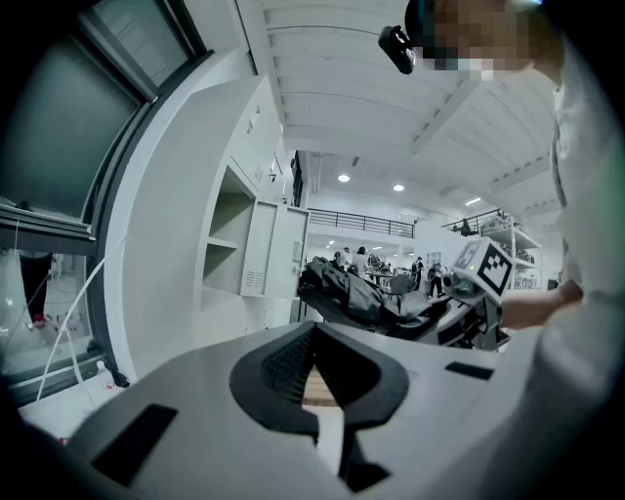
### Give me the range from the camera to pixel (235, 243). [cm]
Its depth is about 57.6 centimetres.

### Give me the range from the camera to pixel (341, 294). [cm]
Its depth is about 19.2 centimetres.

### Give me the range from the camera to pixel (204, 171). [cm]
Its depth is about 31.7 centimetres.

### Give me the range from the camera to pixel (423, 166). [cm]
Its depth is about 179.3 centimetres.

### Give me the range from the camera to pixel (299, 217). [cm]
Its depth is about 66.1 centimetres.

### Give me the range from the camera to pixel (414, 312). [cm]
Its depth is about 17.8 centimetres.

